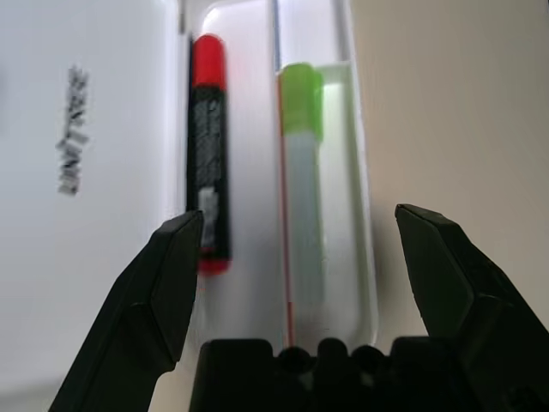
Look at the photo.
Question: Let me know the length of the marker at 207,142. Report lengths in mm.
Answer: about 124 millimetres

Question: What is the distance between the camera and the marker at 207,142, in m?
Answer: about 0.16 metres

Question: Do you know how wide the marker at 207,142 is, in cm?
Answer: about 2 centimetres

